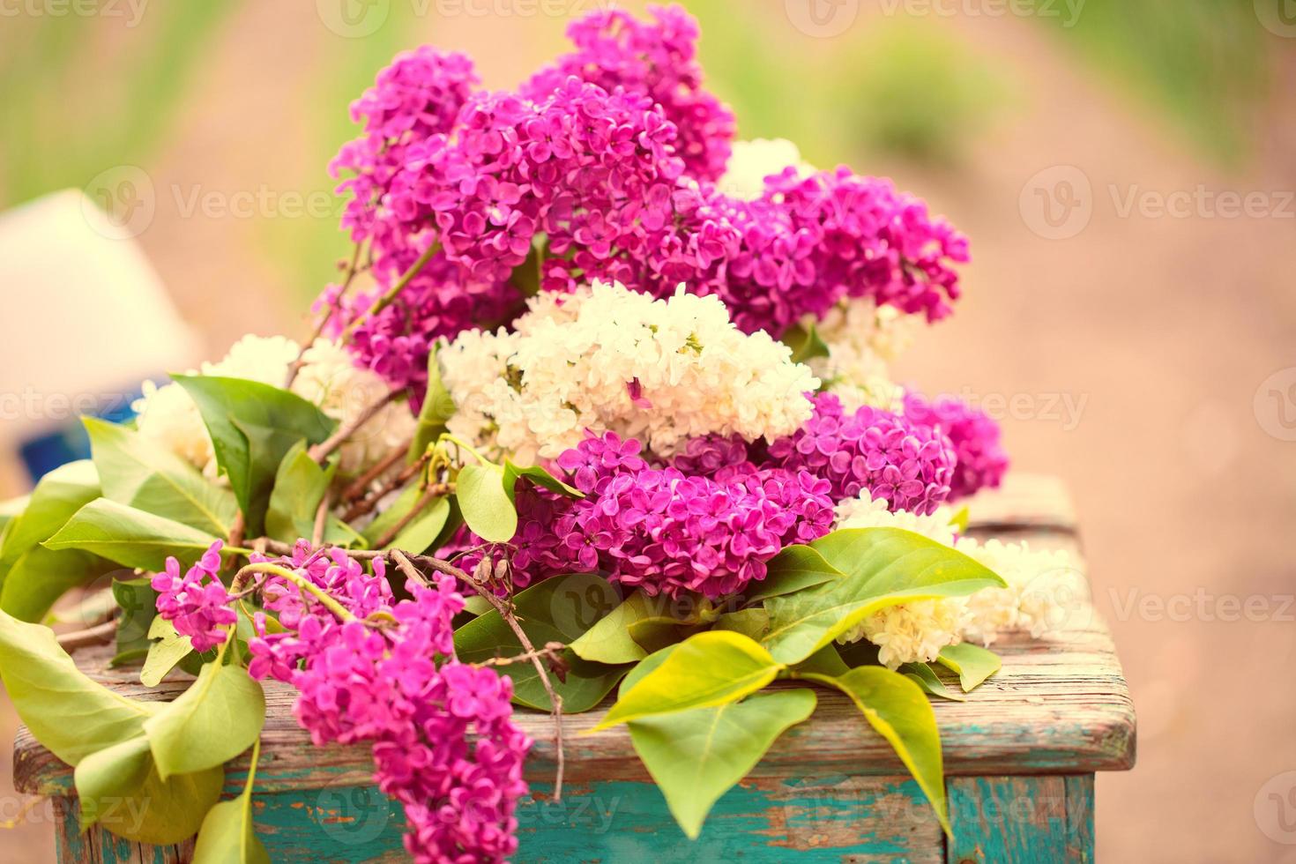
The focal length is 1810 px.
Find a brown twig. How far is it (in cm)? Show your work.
Position in the image: (510, 623)
Endpoints: (397, 551), (560, 800)
Span in the image = sqrt((560 - 397)**2 + (800 - 551)**2) = 298 px
Real span ~ 9.3 cm
Distance = focal length * real span / span in the image = 1810 * 9.3 / 298 = 56.5 cm
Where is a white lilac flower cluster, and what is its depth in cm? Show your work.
Position in the image: (620, 376)
Endpoints: (443, 378), (809, 373)
Span in the image = sqrt((809 - 443)**2 + (378 - 373)**2) = 366 px
Real span ~ 11.9 cm
Distance = focal length * real span / span in the image = 1810 * 11.9 / 366 = 58.8 cm
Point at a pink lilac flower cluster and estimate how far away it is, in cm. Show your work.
Position in the image: (664, 521)
Endpoints: (462, 541), (832, 516)
Span in the image = sqrt((832 - 462)**2 + (541 - 516)**2) = 371 px
Real span ~ 11.6 cm
Distance = focal length * real span / span in the image = 1810 * 11.6 / 371 = 56.6 cm
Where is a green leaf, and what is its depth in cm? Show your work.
Position in the image: (868, 585)
Endpoints: (763, 640), (959, 552)
Span in the image = sqrt((959 - 763)**2 + (640 - 552)**2) = 215 px
Real span ~ 6.7 cm
Distance = focal length * real span / span in the image = 1810 * 6.7 / 215 = 56.4 cm
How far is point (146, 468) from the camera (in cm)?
65.2
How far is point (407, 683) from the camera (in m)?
0.502
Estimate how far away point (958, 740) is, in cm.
54.5
